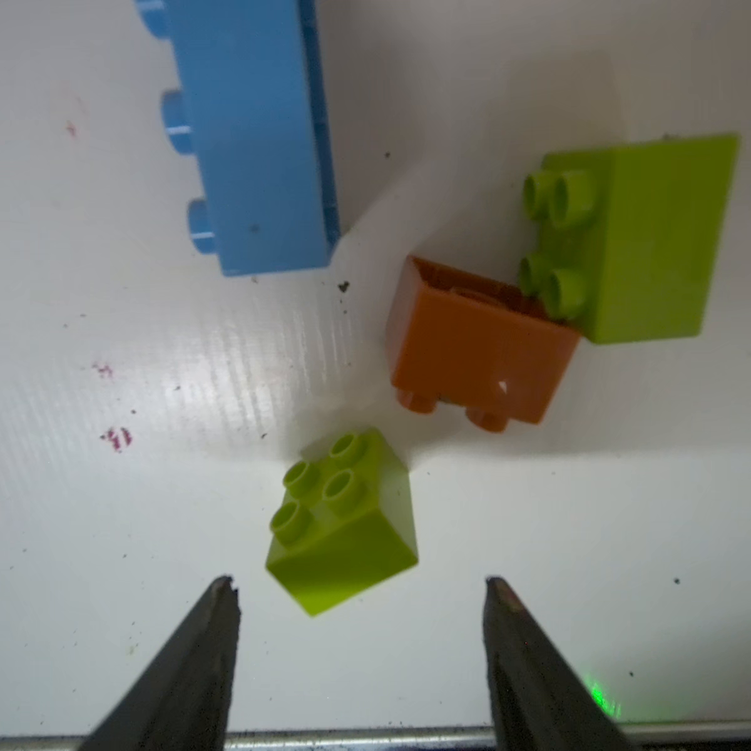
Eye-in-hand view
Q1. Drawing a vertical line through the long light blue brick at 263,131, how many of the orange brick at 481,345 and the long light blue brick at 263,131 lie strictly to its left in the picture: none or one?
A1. none

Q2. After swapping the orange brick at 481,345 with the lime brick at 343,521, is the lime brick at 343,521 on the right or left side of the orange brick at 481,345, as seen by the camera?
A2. right

